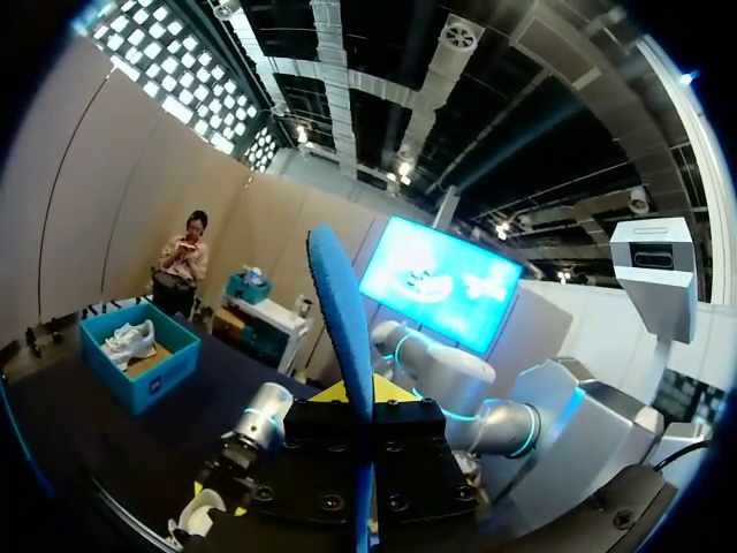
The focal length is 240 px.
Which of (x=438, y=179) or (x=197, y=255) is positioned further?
(x=438, y=179)

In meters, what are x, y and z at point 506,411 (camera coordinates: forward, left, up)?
(0.354, -0.261, -0.243)

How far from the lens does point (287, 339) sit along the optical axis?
1946mm

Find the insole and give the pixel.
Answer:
(340, 333)

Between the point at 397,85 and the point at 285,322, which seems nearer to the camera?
the point at 285,322

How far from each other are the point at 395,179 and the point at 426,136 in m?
2.69

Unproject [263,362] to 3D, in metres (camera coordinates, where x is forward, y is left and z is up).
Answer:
(1.812, 0.855, -0.663)

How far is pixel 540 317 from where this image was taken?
1963mm

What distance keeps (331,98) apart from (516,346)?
566.9 cm

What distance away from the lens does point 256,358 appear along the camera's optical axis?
1.80 metres

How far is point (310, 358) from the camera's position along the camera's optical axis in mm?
2290

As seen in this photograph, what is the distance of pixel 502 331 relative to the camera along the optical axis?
6.699ft

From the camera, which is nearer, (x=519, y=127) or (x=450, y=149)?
(x=519, y=127)

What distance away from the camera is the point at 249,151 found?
577.6 cm

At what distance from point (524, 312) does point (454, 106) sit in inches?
158.54

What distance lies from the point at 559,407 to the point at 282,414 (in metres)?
0.63

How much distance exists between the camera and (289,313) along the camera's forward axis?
2.10 metres

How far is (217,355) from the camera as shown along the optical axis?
0.88 meters
